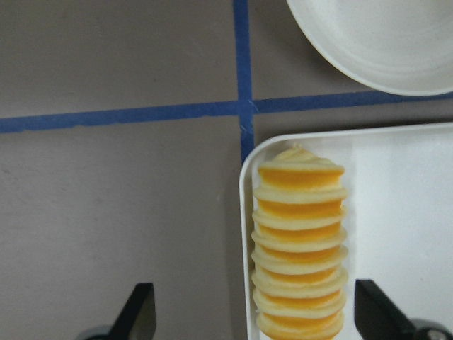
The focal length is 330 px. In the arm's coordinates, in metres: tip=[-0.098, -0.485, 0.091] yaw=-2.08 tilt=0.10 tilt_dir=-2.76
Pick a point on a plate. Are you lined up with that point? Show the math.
Plate: at (392, 45)
Spot straight below the gripper: (233, 224)
Error right in the picture ~ 0.110 m
Error up in the picture ~ 0.127 m
Picture right, in the arm's axes = (cos(yaw), sin(yaw)) = (cos(-2.08), sin(-2.08)) = (-0.487, -0.873)
Picture up, in the arm's axes = (-sin(yaw), cos(yaw)) = (0.873, -0.487)
Move = error right * picture right + error up * picture up = 0.110 * (-0.487, -0.873) + 0.127 * (0.873, -0.487) = (0.057, -0.158) m
Target = tip + move = (-0.098, -0.485) + (0.057, -0.158) = (-0.041, -0.643) m
Distance to move = sqrt(0.057**2 + (-0.158)**2) = 0.168 m
Lined up (within 0.02 m)? 0.168 >= 0.02, so no
